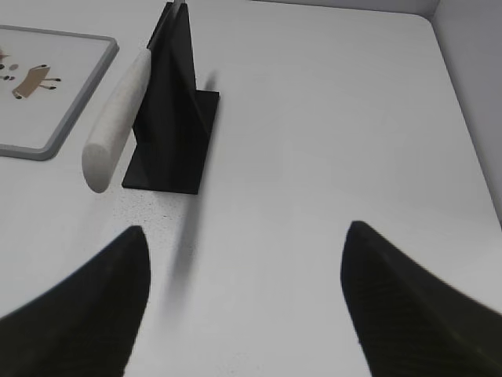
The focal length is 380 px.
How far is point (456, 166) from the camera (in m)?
0.42
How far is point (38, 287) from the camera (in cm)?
32.6
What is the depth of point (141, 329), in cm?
30.8
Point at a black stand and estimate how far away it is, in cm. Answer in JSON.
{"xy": [175, 119], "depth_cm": 38.4}
